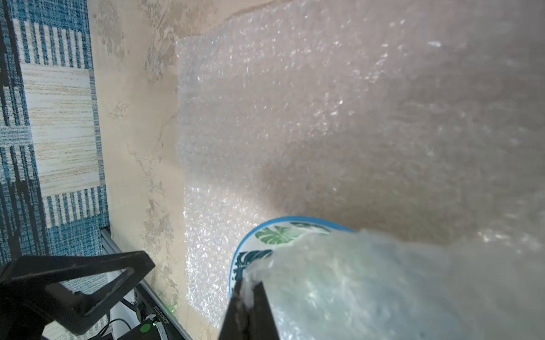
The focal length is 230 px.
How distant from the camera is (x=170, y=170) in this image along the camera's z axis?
0.971ft

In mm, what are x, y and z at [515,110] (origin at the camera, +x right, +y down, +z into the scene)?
(102, -24, 110)

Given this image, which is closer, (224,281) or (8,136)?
(224,281)

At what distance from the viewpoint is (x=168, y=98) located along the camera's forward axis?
0.271 m

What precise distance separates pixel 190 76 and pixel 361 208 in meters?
0.202

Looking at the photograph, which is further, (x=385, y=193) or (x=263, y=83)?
(x=263, y=83)

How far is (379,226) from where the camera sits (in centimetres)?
15.1

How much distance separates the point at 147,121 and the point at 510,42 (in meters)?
0.350

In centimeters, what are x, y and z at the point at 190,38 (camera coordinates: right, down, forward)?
(-8.6, -12.7, 22.8)

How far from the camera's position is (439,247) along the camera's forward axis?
134 mm

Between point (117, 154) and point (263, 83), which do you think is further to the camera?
point (117, 154)

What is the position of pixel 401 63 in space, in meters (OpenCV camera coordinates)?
(0.067, -0.053, 0.129)

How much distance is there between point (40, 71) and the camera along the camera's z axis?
0.407 m

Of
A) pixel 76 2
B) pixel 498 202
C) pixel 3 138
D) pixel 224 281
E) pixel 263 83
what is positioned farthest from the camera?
pixel 76 2

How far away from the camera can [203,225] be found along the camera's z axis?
0.876ft

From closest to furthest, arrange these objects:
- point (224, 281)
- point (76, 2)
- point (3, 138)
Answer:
point (224, 281) → point (3, 138) → point (76, 2)

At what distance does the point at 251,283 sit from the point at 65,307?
158 millimetres

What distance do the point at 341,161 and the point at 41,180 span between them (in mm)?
614

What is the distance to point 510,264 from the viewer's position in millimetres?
120

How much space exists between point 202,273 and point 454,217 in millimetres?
258

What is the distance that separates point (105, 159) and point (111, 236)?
0.179 meters

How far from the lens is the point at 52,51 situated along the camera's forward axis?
415 mm

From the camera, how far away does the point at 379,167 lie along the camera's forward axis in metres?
0.145
